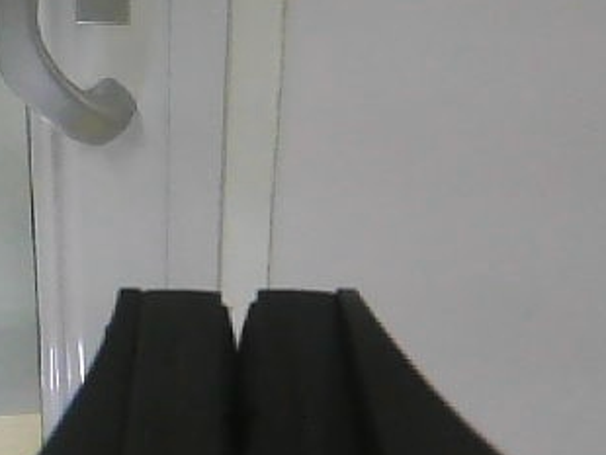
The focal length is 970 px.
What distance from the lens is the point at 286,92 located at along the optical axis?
0.542m

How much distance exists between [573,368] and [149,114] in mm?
350

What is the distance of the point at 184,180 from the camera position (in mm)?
548

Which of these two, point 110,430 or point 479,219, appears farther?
point 479,219

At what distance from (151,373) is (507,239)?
21.51 inches

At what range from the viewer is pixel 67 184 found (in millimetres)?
534

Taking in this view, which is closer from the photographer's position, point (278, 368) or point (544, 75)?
point (278, 368)

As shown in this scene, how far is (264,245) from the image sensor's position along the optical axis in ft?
1.945

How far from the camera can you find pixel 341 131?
0.562 meters

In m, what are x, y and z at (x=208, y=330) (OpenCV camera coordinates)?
(-0.010, 0.011, 0.105)

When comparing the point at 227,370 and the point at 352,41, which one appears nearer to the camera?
the point at 227,370

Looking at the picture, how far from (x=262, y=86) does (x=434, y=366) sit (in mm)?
241

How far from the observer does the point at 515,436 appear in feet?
2.348

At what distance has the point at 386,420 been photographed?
91mm

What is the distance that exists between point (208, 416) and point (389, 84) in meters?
0.474

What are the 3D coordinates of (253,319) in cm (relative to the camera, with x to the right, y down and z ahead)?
(-0.5, 1.0, 10.8)

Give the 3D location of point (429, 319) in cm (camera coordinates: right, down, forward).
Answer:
(8.1, 5.8, 64.9)

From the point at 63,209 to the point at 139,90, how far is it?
0.280 feet

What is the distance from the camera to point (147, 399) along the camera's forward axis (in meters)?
0.094

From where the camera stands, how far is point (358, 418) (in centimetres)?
9.4

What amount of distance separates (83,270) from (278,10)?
19.0cm
